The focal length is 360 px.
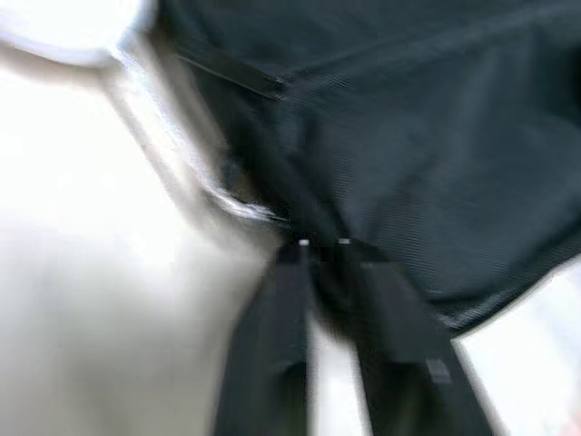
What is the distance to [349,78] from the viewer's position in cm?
12.2

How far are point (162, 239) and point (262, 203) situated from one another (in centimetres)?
3.1

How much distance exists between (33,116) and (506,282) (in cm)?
15.7

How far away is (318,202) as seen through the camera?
0.10 meters

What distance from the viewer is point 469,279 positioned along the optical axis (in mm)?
115

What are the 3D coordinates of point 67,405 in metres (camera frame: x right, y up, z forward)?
(-0.052, -0.043, 0.081)

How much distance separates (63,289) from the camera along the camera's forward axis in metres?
0.09

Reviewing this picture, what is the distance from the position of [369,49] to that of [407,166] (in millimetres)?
45

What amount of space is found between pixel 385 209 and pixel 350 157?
20 mm

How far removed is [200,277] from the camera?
105 millimetres

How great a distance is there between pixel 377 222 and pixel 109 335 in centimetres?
8.0

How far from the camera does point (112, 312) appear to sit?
0.304ft

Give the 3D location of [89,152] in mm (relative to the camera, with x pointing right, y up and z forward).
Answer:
(-60, 19, 105)

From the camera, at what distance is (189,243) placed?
0.353 ft

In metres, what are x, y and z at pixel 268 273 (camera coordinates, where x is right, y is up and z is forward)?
(-0.005, -0.013, 0.080)

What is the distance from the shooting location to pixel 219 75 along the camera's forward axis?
11.1 cm

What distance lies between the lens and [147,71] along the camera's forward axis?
0.11 meters

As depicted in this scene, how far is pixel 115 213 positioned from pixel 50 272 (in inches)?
0.89
